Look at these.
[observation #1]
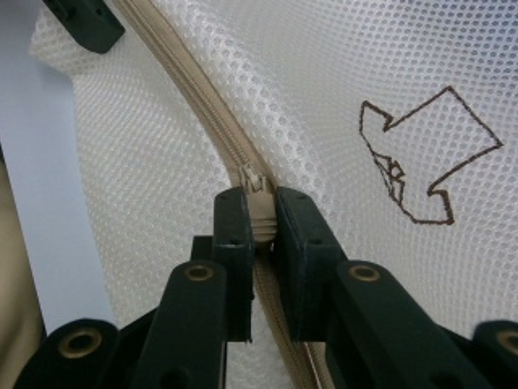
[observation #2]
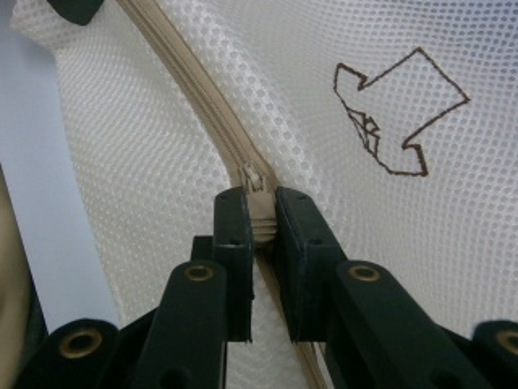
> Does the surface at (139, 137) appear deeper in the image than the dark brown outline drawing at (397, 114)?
no
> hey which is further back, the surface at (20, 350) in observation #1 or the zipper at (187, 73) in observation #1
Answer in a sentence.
Of the surface at (20, 350) in observation #1 and the zipper at (187, 73) in observation #1, the one with the larger depth is the surface at (20, 350) in observation #1.
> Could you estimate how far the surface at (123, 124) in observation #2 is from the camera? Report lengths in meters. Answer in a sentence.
The photo places the surface at (123, 124) in observation #2 at a depth of 0.134 metres.
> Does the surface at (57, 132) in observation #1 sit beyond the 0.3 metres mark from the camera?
no
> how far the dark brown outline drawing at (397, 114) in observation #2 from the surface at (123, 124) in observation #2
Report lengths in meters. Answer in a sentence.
Measured in 3D, the distance from the dark brown outline drawing at (397, 114) in observation #2 to the surface at (123, 124) in observation #2 is 0.127 metres.
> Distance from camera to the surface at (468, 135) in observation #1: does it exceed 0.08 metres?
yes
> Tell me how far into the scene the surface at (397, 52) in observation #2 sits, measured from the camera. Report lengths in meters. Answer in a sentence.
The camera is separated from the surface at (397, 52) in observation #2 by 0.182 metres.
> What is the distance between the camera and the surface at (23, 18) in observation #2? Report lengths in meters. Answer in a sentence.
Measured from the camera, the surface at (23, 18) in observation #2 is 0.164 metres away.
